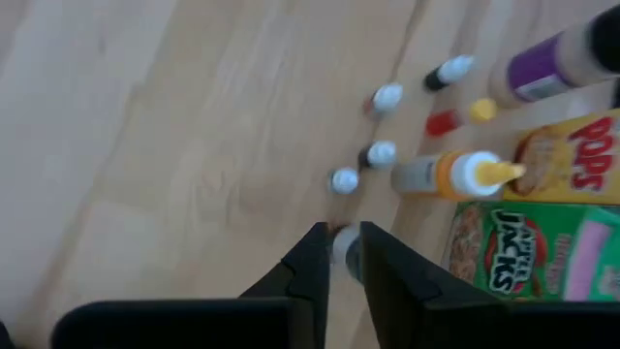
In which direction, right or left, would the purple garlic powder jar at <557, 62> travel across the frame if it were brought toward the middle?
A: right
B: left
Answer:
B
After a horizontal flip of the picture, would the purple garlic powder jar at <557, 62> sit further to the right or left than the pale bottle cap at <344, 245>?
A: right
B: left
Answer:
B
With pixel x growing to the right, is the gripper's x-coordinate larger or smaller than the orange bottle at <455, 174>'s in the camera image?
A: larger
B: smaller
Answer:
B
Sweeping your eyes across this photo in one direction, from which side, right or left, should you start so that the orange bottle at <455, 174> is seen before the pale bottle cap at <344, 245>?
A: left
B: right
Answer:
B
